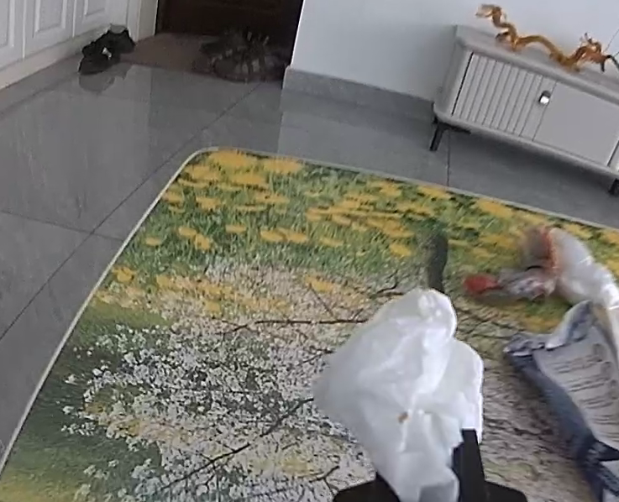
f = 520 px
1. Quick check: how far is the spot at pixel (45, 174) from the spot at pixel (109, 322), in metres? Number only.
1.25
2. Where in the image do you see a flowered rug, and how far from the camera (in metres)? If something is missing from the image, reply null.
(168, 413), 0.23m
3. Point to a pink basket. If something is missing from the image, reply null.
null
4. For this image, determine the depth of the spot at pixel (518, 328). I need it in metres. Number only.
0.31
5. Is a crumpled white plastic bag in the frame? True or false?
True
